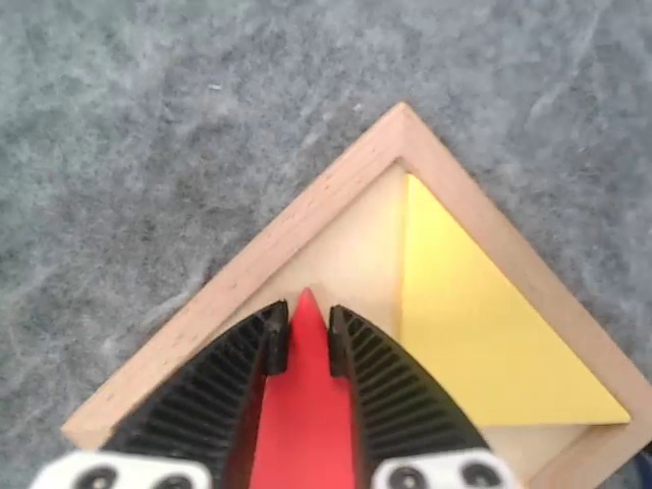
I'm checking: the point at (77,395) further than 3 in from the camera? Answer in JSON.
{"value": true}
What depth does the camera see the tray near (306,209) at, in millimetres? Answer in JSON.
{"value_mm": 122}
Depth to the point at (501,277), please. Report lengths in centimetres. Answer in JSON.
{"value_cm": 12}
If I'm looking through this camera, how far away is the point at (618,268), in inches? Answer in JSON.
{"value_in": 5}
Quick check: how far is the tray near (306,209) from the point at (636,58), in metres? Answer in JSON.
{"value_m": 0.10}
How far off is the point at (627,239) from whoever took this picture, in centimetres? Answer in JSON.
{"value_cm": 13}
